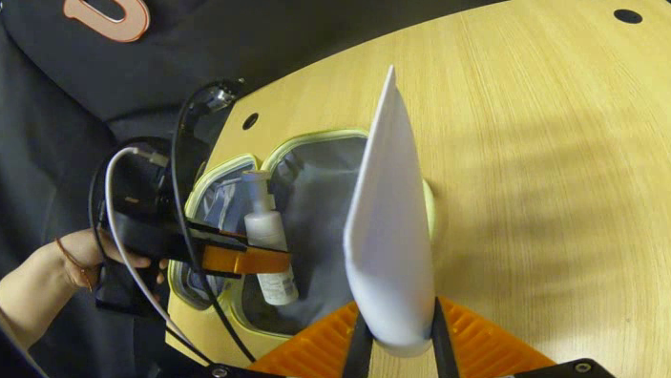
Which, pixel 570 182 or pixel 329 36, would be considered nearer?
pixel 570 182

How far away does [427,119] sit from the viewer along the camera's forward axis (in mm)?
435

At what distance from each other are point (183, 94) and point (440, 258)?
80.7 cm

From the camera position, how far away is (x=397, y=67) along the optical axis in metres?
0.538

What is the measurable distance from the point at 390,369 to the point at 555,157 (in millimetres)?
347

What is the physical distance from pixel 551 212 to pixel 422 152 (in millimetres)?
200

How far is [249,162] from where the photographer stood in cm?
55.1

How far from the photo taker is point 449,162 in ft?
1.244

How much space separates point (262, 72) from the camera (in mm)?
727

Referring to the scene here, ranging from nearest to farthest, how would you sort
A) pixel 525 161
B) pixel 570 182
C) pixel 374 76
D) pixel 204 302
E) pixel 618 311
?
pixel 618 311, pixel 570 182, pixel 525 161, pixel 204 302, pixel 374 76

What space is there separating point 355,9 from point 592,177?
1.787 feet

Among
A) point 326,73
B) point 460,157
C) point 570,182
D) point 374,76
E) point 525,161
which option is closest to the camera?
point 570,182

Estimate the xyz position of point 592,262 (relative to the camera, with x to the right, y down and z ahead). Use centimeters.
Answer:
(25.5, 9.3, 22.3)

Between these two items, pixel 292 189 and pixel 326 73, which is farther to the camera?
pixel 326 73

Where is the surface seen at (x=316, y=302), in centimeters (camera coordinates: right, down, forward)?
(-3.1, 17.3, 39.0)

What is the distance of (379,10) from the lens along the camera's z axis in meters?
0.518

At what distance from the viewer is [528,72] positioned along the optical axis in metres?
0.369

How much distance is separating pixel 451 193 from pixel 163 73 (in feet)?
2.523

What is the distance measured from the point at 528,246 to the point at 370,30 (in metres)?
0.572

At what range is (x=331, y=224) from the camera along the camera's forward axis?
0.442 m

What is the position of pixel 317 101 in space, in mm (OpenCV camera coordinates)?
(-43, -210, 633)

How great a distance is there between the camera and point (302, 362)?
0.308 ft

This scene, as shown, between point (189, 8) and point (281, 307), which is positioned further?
point (189, 8)
